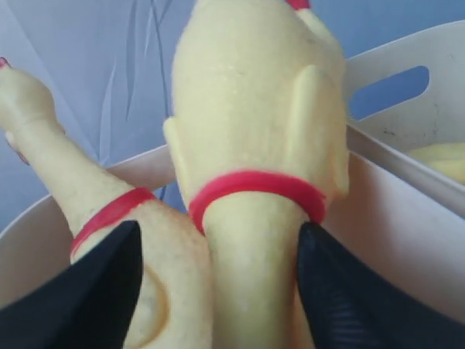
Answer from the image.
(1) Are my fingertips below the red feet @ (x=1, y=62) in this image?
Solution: Yes.
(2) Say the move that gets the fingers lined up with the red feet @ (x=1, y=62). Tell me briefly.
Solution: Move 13.8 cm left and 3.6 cm up to align with the red feet @ (x=1, y=62).
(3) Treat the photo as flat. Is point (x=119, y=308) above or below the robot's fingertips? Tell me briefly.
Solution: Point (x=119, y=308) appears below the robot's fingertips in the photo.
